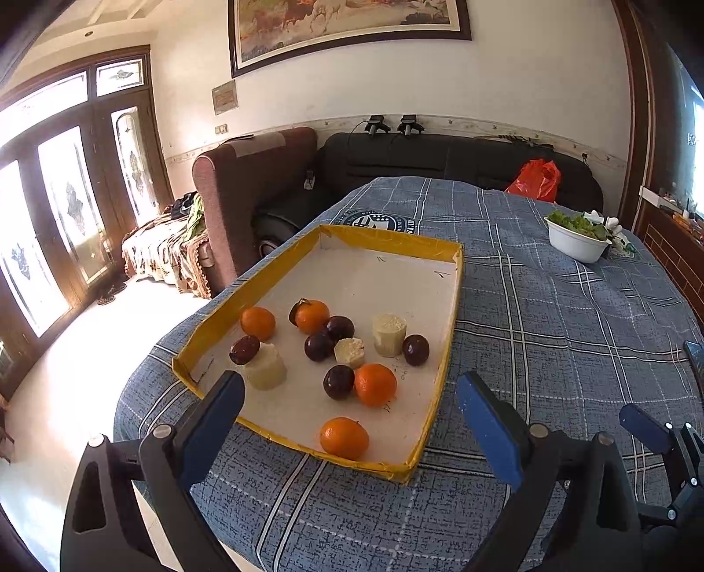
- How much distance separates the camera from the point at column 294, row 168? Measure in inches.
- about 62.5in
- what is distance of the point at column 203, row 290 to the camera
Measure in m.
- about 1.603m
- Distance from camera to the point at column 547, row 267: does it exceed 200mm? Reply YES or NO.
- YES
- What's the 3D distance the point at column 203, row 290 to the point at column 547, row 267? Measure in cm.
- about 179.9cm
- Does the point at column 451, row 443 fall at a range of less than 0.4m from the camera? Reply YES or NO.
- YES
